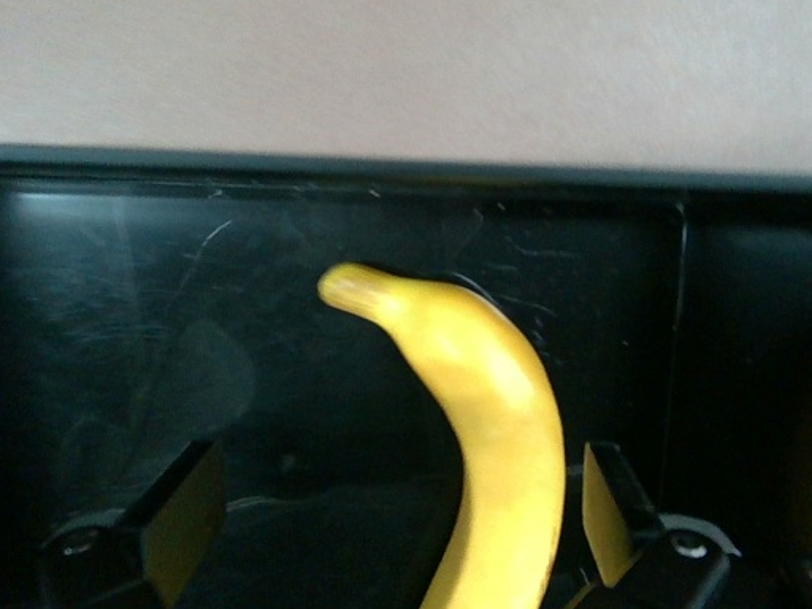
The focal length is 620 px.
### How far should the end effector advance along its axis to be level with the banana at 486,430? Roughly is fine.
About 4 centimeters along the axis.

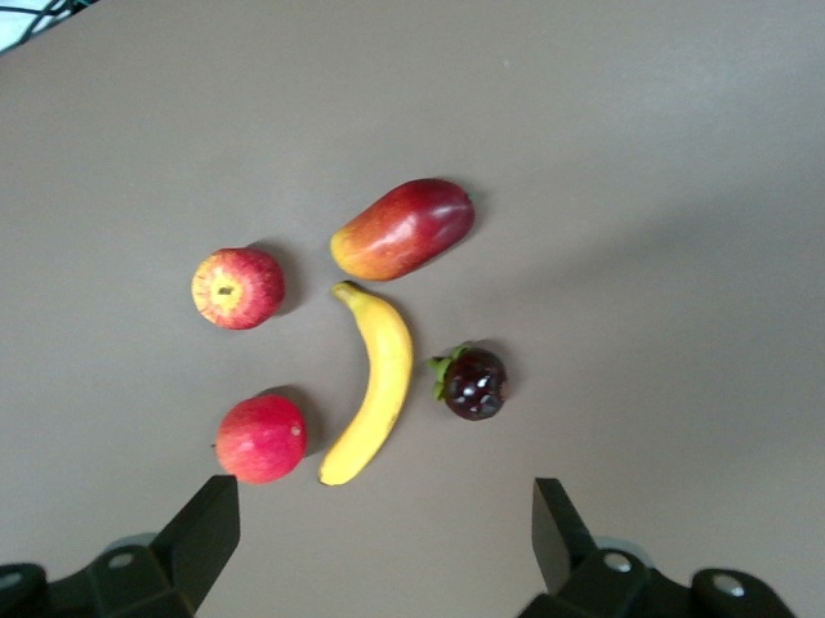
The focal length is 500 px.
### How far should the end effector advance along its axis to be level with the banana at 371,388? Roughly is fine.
About 27 centimeters along the axis.

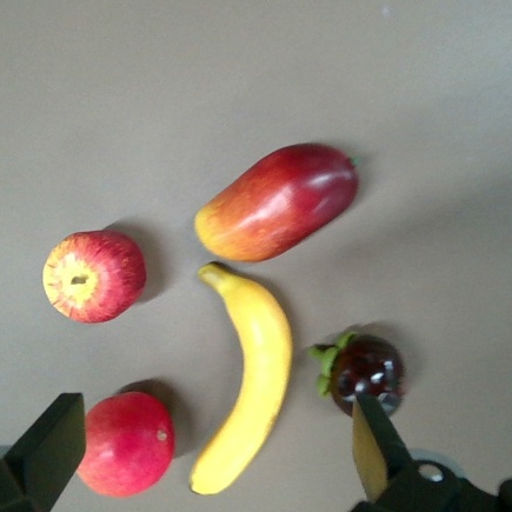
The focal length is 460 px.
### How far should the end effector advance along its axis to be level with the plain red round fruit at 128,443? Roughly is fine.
About 17 centimeters along the axis.

